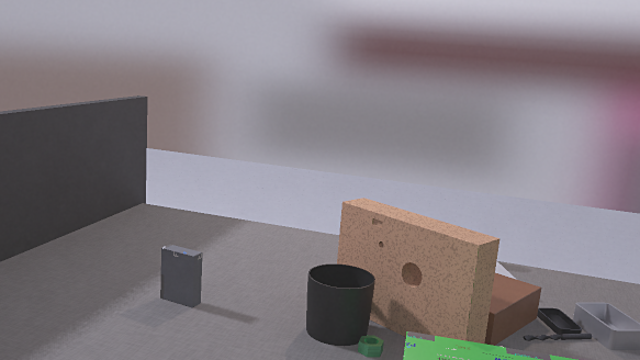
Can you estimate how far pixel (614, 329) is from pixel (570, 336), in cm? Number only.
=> 5.0
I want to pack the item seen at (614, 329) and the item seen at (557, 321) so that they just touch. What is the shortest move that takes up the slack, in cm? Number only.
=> 1.0
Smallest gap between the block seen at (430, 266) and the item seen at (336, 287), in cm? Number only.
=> 1.3
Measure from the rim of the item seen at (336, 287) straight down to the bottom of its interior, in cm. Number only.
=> 6.8
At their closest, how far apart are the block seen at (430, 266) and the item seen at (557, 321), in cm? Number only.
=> 13.0
